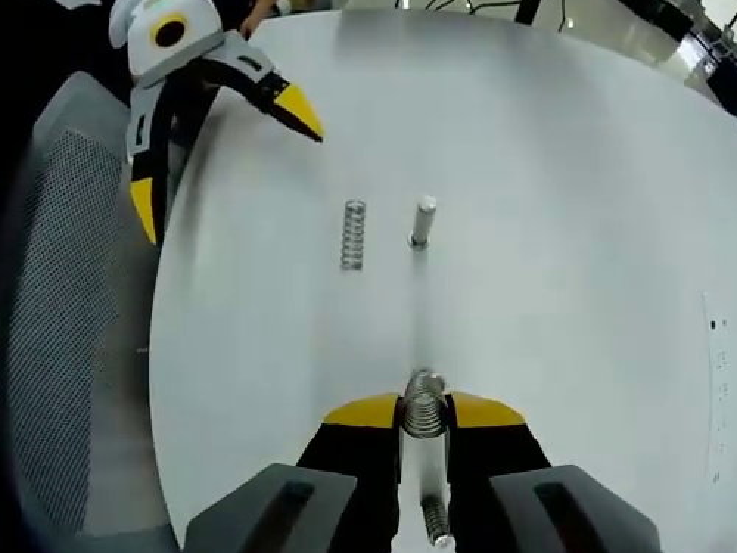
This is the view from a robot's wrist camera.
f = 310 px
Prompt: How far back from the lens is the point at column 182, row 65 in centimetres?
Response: 16.7 cm

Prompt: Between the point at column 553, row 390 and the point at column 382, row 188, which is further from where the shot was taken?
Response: The point at column 382, row 188

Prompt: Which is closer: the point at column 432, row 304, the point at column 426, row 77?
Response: The point at column 432, row 304

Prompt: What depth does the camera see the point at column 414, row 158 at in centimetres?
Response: 25.2 cm

